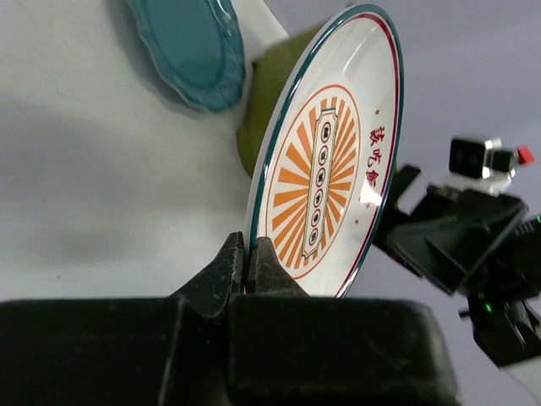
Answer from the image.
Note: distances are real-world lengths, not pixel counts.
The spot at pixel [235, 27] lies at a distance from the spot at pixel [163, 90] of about 175mm.
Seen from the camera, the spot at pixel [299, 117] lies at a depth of 163mm.
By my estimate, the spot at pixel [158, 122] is 336mm from the camera.
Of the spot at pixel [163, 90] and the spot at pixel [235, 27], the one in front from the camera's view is the spot at pixel [163, 90].
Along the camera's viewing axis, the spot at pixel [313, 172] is 193mm out.
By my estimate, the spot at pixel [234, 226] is 442mm from the camera.
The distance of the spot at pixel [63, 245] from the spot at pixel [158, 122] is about 153mm.
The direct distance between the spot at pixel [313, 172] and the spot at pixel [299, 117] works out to 40mm.
